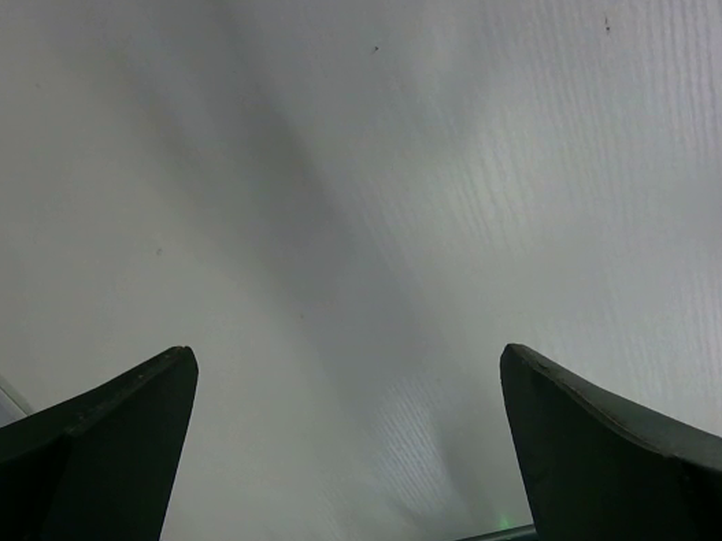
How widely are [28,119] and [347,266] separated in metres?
0.15

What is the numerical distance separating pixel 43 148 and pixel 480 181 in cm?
19.1

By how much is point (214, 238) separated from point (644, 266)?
19.8 cm

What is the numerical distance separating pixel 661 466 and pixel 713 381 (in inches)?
9.81

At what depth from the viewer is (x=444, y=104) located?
0.710 feet

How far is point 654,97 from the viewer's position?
0.696 ft

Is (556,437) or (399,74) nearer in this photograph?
(556,437)

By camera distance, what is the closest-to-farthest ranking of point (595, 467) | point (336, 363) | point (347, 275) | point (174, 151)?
point (595, 467), point (174, 151), point (347, 275), point (336, 363)

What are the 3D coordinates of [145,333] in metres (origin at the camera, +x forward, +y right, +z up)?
(0.278, -0.114, -0.033)

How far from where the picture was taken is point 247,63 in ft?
0.69

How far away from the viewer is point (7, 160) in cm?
23.4

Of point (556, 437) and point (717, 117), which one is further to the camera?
point (717, 117)

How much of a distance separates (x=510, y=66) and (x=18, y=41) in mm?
194

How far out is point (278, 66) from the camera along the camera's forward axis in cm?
21.2

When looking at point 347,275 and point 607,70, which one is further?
point 347,275

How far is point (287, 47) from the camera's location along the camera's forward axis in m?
0.21

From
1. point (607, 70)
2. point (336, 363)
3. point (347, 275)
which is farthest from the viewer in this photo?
point (336, 363)

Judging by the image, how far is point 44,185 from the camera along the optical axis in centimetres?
23.9

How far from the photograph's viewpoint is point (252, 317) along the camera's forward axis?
270mm

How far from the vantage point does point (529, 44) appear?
0.20m

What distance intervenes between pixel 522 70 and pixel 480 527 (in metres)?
0.28

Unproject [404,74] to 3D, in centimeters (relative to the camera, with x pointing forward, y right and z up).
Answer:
(21.1, 1.7, 7.6)

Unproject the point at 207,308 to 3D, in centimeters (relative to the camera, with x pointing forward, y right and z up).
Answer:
(26.8, -7.8, -1.9)
